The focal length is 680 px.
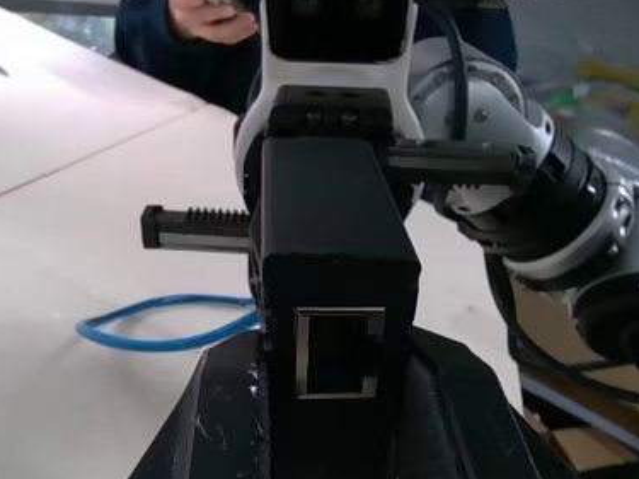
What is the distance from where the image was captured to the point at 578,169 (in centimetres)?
30.0

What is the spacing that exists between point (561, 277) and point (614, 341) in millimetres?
40

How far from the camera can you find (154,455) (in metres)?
0.068

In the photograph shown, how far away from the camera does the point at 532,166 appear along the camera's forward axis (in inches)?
11.19

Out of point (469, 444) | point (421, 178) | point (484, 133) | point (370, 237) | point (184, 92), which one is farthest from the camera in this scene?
point (184, 92)

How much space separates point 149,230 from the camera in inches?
8.99

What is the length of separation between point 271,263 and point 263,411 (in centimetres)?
1.9

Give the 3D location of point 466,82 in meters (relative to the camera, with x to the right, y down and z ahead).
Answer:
(0.057, -0.061, 0.274)

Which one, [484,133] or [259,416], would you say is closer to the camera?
[259,416]

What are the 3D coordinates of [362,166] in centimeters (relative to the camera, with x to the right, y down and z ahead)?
(0.7, -1.2, 11.4)

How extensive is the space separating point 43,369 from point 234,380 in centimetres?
24.6

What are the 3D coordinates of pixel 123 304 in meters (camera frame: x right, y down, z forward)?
(-0.107, 0.035, 0.359)

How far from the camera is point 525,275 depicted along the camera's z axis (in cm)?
31.9

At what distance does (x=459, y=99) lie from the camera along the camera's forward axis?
0.271m

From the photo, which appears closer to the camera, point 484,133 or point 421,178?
point 421,178

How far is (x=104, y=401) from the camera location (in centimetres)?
28.8

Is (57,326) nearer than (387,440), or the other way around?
(387,440)

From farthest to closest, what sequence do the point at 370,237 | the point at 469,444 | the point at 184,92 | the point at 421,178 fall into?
1. the point at 184,92
2. the point at 421,178
3. the point at 370,237
4. the point at 469,444

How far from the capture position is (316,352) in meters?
0.086

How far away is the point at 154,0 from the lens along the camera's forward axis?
0.835m

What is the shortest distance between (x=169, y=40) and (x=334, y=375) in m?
0.821

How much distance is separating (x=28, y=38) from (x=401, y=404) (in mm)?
760

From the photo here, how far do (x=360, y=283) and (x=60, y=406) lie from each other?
0.761 feet
